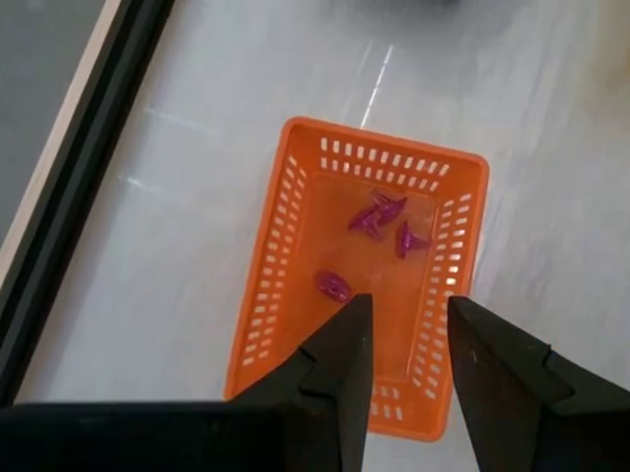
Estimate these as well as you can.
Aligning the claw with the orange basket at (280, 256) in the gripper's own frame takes 6.5 centimetres to the left and 3.8 centimetres down.
